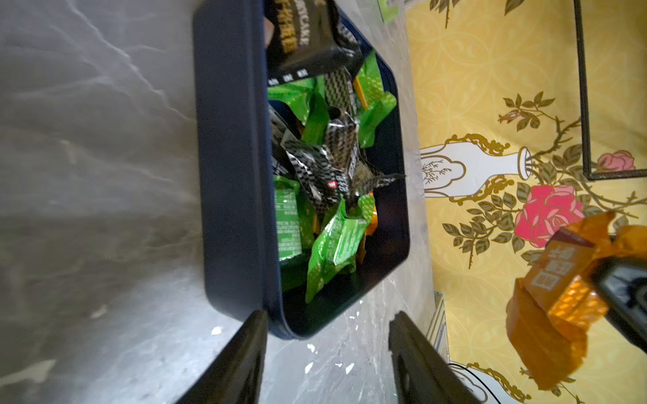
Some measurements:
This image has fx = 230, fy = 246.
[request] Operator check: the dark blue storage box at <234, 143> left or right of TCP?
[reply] Left
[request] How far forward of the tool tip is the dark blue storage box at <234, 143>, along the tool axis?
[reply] Roughly 2 in
